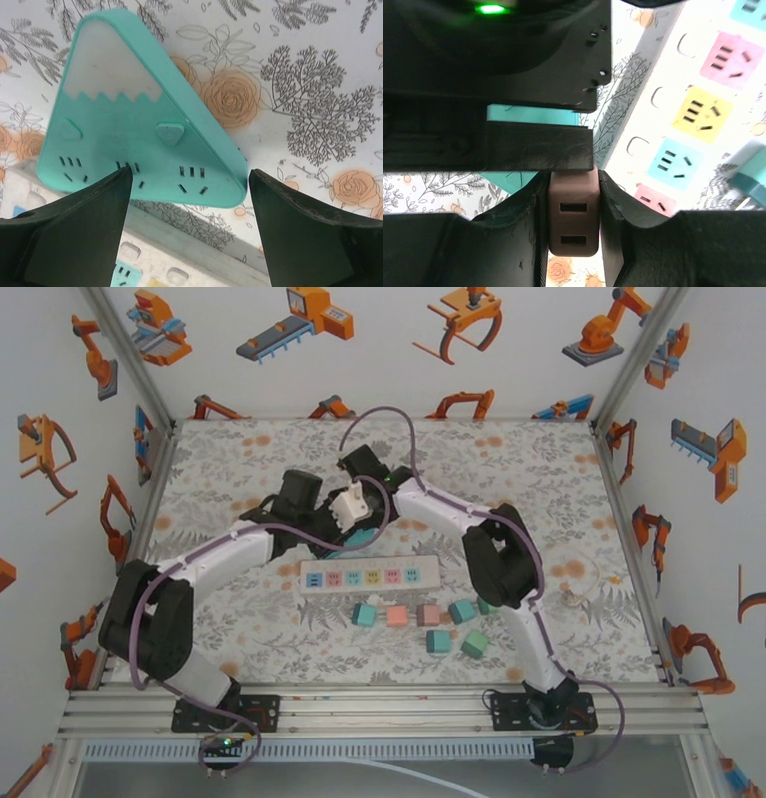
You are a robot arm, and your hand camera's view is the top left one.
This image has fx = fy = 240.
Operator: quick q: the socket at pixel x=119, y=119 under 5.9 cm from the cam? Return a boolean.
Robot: false
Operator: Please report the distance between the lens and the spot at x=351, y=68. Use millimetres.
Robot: about 139 mm
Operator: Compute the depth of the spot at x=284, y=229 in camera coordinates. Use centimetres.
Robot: about 9.1 cm
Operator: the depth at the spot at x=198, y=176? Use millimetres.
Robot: about 134 mm
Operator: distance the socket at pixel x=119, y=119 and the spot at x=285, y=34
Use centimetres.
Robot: about 10.9 cm
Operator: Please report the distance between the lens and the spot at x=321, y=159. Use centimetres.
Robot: about 16.1 cm
